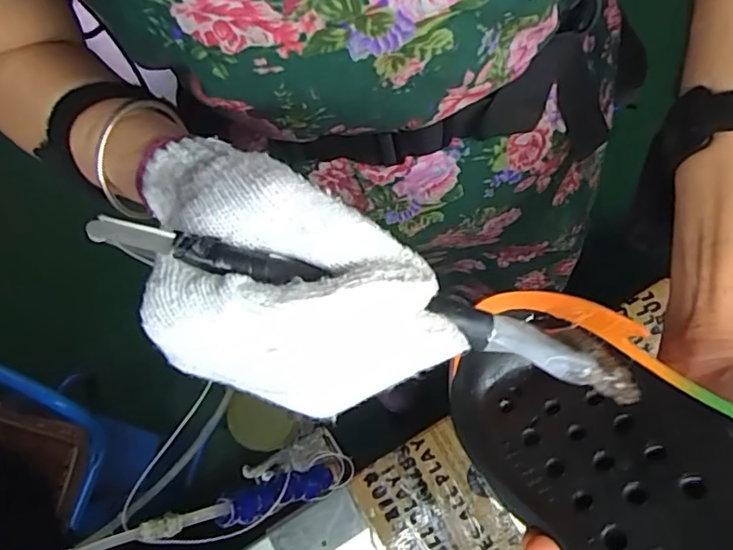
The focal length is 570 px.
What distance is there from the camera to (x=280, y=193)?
19.9cm

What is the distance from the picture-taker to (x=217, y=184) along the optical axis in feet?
0.70

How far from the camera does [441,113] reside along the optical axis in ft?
0.92

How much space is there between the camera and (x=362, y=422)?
1254 millimetres

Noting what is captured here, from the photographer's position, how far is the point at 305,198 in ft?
0.65

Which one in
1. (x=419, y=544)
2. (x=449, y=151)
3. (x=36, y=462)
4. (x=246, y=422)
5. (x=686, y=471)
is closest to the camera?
(x=686, y=471)

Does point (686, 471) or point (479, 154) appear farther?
point (479, 154)

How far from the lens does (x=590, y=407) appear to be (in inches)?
9.13

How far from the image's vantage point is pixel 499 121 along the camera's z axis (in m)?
0.34

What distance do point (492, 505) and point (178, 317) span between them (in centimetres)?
42.1

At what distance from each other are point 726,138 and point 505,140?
5.38 inches

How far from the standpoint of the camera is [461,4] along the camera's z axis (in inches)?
8.21

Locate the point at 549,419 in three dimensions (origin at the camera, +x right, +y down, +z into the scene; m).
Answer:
(0.078, 0.062, 0.236)

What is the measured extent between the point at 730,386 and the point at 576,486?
0.07 m

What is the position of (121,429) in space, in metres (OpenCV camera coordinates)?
(-0.448, 0.284, 1.026)

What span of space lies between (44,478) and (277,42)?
2.726 feet

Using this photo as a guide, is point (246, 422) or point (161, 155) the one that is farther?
point (246, 422)

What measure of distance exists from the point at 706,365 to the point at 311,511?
40.1 cm

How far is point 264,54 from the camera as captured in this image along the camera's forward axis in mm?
217

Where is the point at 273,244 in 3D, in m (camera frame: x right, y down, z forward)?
(-0.033, -0.010, 0.201)

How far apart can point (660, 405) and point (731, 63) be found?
0.563ft

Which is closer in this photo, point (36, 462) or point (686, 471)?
point (686, 471)

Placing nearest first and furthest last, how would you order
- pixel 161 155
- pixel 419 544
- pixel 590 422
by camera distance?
1. pixel 590 422
2. pixel 161 155
3. pixel 419 544
